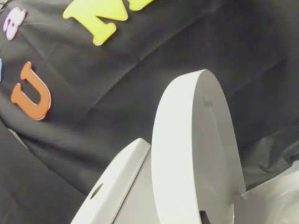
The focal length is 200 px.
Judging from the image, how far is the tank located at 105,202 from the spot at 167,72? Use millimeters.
655 mm
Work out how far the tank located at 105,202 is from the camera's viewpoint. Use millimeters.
338 mm
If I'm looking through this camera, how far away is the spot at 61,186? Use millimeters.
1195 mm
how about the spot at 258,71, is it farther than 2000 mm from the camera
No
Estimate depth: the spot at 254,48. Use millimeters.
711 mm
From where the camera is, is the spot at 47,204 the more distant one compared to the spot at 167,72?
Yes
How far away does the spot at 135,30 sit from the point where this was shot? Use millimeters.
795 mm
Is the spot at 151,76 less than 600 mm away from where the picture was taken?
No
